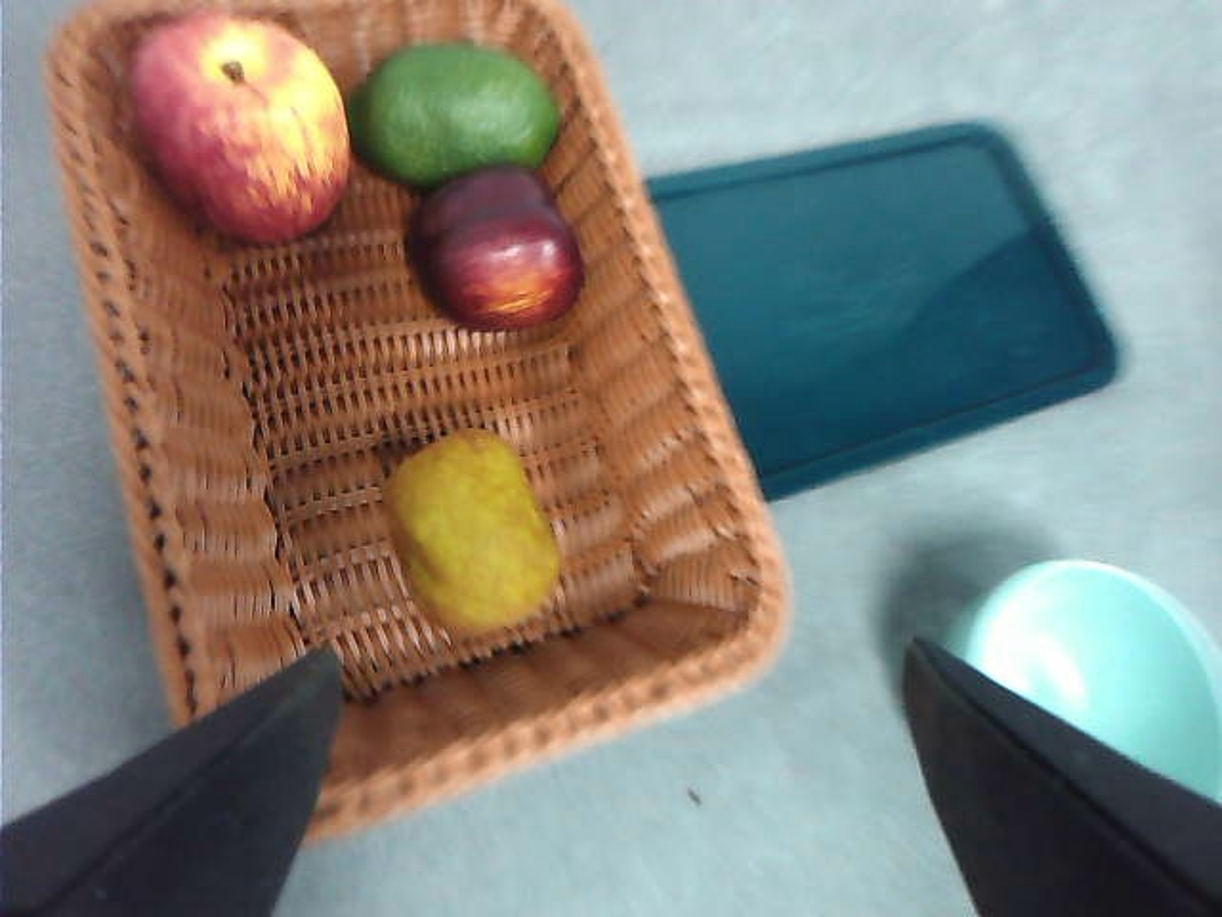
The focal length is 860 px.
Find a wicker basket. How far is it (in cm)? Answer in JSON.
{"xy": [273, 377], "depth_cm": 33.1}
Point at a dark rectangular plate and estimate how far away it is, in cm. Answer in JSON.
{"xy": [892, 304], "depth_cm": 43.0}
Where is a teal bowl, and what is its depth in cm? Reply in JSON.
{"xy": [1083, 639], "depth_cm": 38.6}
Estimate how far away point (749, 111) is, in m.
0.449
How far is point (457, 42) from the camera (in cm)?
33.7
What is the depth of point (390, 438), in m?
0.336
